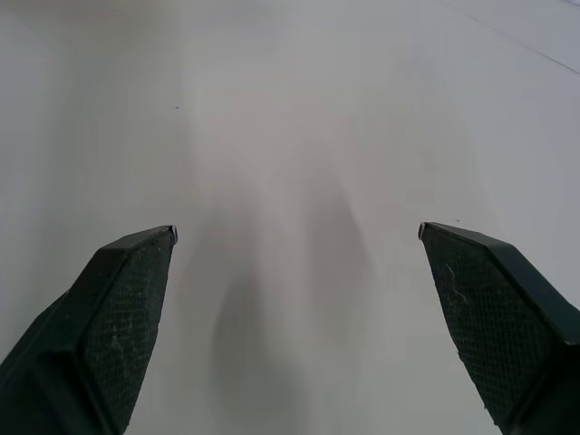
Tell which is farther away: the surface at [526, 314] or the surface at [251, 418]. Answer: surface at [251, 418]
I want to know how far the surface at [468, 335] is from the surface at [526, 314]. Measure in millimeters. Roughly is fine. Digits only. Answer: 18
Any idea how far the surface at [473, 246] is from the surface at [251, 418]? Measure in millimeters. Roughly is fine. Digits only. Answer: 79
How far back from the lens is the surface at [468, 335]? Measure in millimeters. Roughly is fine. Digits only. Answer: 77
